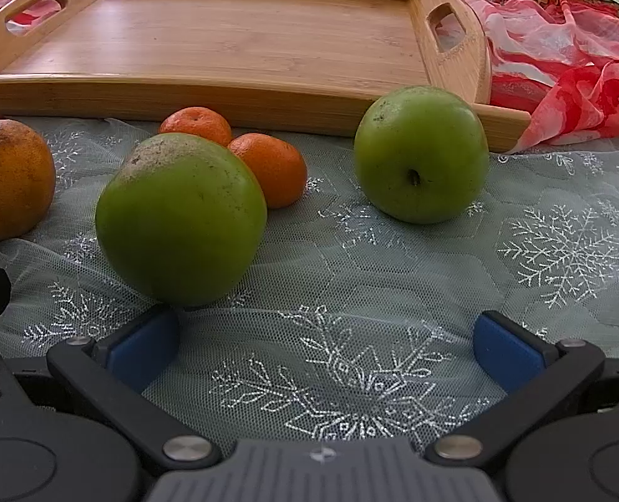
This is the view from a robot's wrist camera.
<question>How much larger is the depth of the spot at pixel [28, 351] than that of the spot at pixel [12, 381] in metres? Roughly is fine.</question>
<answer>0.06 meters.</answer>
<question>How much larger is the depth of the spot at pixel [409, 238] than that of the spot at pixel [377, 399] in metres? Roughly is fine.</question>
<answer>0.05 meters.</answer>
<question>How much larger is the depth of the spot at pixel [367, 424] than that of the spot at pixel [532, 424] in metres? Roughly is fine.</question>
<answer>0.06 meters.</answer>
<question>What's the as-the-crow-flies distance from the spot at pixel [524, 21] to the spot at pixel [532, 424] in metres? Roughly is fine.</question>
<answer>Best guess: 0.45 meters.</answer>
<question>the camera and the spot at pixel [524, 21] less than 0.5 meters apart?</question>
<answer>Yes</answer>
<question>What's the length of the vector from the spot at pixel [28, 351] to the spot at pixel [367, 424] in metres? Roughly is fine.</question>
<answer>Around 0.11 meters.</answer>
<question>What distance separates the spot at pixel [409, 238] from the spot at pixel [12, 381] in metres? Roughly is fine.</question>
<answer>It comes to 0.15 meters.</answer>
